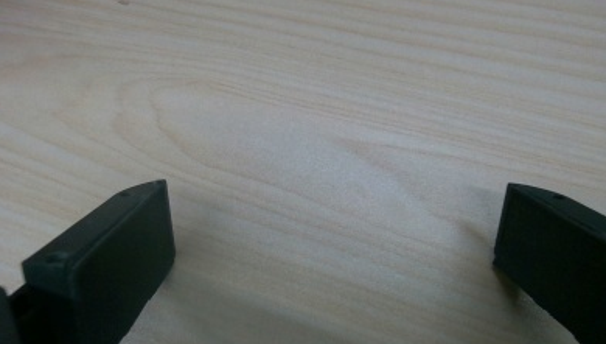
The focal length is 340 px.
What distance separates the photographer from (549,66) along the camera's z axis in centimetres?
12.8

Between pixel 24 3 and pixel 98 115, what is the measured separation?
0.238 feet

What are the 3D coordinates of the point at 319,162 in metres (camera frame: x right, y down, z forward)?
(0.005, -0.003, 0.110)

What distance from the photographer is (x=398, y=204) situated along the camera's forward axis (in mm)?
105

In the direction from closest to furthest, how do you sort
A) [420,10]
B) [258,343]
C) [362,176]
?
[258,343] < [362,176] < [420,10]

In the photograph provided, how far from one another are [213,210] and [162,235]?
0.027 m

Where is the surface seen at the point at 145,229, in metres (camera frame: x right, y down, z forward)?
(-0.033, 0.012, 0.070)

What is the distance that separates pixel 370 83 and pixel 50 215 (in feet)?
0.374

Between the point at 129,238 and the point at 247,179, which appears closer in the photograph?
the point at 129,238

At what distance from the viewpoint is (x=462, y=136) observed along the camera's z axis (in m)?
0.115

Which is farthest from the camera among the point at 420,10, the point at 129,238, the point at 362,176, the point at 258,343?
the point at 420,10

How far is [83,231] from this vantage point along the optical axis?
0.060 metres

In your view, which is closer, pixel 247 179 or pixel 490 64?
pixel 247 179

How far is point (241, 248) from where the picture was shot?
0.099m

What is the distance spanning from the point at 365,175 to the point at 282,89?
4.4 cm

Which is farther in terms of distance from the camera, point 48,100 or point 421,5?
point 421,5

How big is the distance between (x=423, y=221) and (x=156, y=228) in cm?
7.4

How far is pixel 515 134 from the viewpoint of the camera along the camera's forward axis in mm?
115

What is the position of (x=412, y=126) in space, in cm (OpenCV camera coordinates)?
(3.8, -1.6, 11.6)

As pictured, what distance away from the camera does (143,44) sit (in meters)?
0.132

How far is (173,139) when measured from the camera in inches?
4.48

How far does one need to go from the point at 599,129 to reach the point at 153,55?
0.164m

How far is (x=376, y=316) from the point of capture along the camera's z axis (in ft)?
0.299
